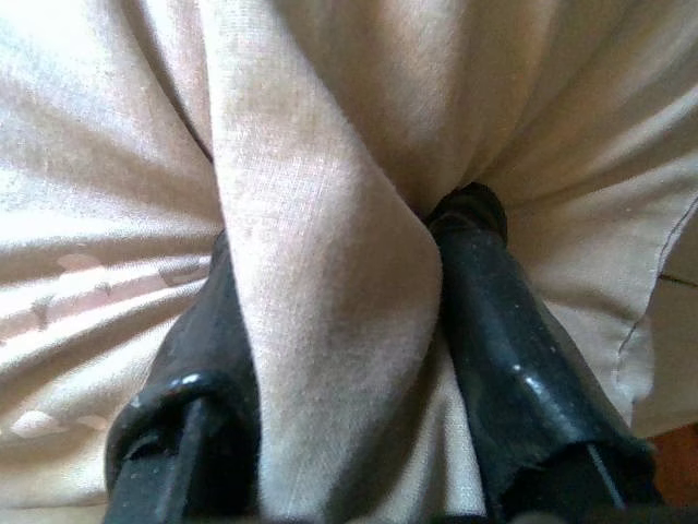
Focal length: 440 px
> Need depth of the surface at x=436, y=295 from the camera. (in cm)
About 6.5 centimeters.
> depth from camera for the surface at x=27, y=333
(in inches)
About 3.3 inches.
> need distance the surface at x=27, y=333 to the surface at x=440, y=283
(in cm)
About 7.8 centimeters.
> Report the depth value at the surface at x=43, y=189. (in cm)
About 8.0 centimeters.
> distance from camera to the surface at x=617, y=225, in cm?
About 10.4 centimeters.
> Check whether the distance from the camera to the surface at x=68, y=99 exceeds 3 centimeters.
Yes.
